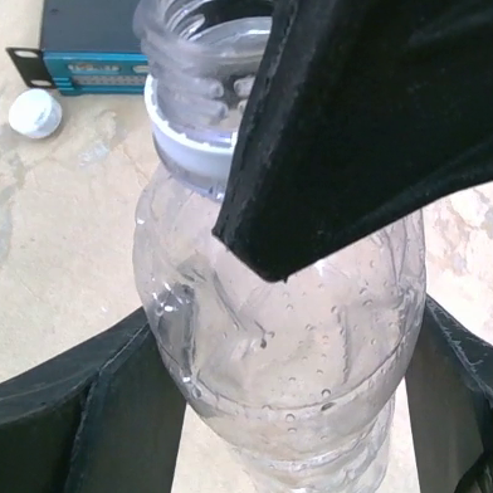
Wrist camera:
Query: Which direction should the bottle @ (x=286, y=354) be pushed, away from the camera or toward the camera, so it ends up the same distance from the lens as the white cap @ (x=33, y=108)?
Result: Away from the camera.
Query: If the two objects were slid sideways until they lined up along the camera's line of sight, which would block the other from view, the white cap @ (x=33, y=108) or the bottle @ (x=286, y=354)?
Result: The bottle.
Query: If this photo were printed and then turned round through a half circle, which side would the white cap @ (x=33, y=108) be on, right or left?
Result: Right.
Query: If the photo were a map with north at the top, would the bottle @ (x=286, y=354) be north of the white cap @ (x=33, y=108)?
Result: No.
